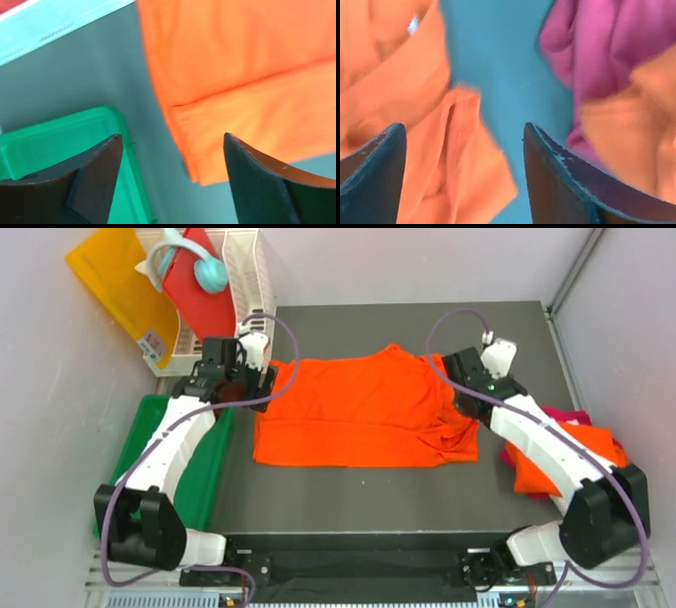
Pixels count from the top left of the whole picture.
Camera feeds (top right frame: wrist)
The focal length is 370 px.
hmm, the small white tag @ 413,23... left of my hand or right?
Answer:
left
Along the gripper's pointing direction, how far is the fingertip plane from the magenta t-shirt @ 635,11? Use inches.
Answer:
4.7
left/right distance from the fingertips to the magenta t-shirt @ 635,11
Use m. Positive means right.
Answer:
0.117
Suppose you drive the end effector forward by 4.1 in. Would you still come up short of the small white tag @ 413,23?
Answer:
yep
